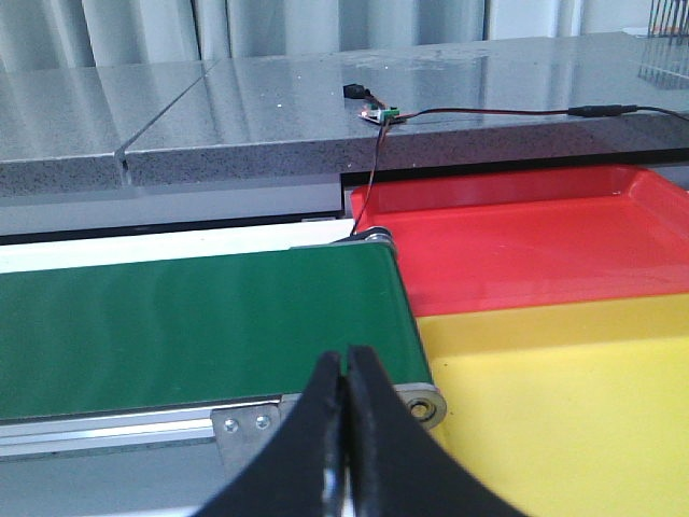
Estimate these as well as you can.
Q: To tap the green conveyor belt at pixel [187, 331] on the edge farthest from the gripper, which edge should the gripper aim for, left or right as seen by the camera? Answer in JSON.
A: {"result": "left"}
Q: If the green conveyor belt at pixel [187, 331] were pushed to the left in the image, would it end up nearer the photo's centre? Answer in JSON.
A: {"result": "no"}
